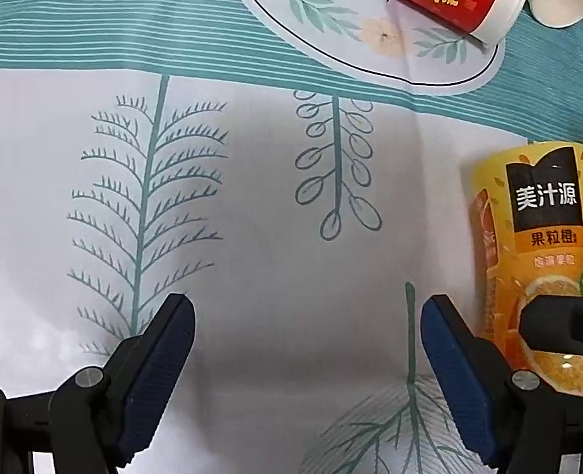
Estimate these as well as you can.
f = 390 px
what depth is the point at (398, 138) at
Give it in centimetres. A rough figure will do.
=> Its depth is about 18 cm.
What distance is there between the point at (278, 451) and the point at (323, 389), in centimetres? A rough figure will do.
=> Close to 3 cm.
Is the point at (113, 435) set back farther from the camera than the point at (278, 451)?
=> no
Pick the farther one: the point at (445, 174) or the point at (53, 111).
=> The point at (445, 174) is the more distant one.
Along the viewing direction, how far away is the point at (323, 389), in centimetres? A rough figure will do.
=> That's 14 cm.
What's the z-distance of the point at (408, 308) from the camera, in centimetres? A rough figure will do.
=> About 16 cm from the camera.
